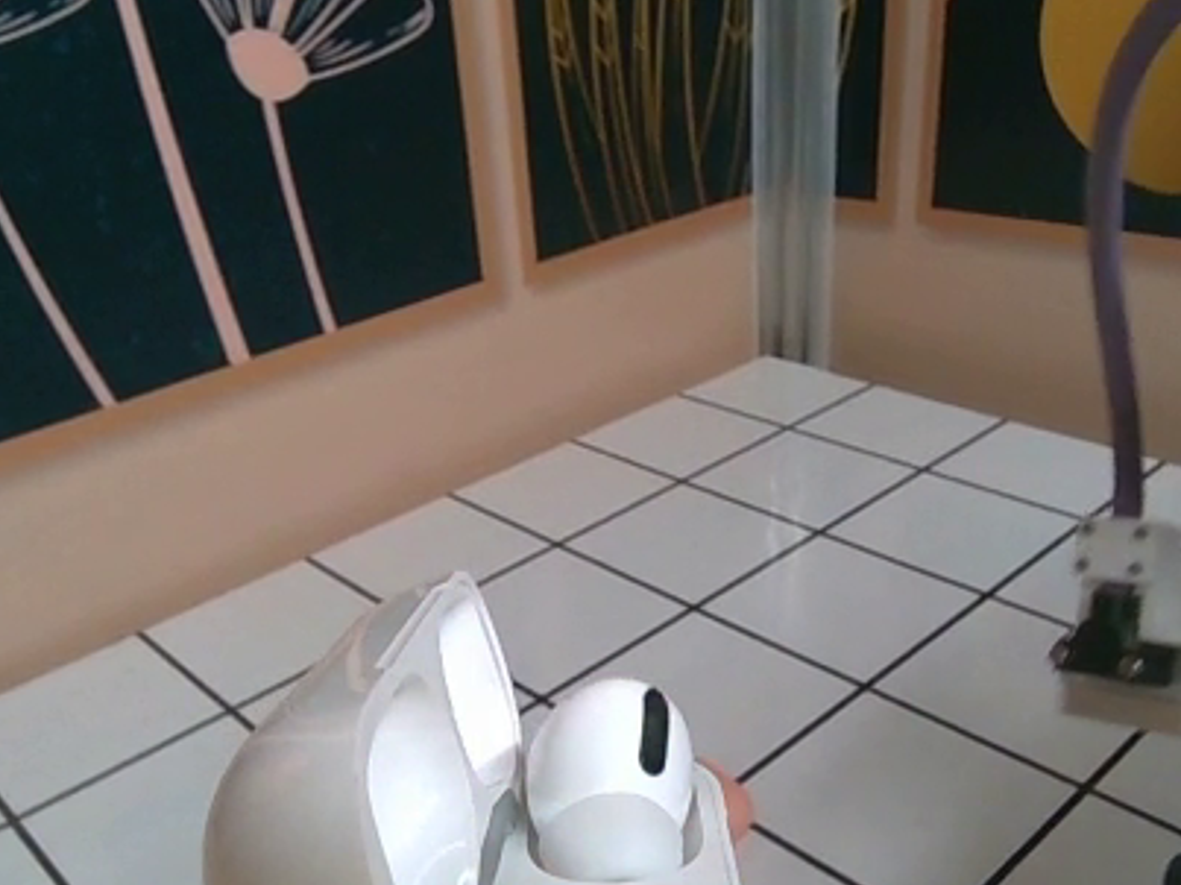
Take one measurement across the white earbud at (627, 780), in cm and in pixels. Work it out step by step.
Physical size ≈ 1.5 cm
Endpoints: (526, 780), (693, 780)
Size in the image = 693 − 526 = 167 px
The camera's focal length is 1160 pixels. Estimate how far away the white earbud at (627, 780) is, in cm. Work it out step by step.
Distance = focal length × physical size ÷ size in the image = 1160 × 1.5 ÷ 167 = 10.4 cm
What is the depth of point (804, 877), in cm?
41.1
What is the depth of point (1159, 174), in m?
0.67
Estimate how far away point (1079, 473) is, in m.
0.66
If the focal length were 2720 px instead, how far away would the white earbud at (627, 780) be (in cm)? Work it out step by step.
Distance = focal length × physical size ÷ size in the image = 2720 × 1.5 ÷ 167 = 24.4 cm
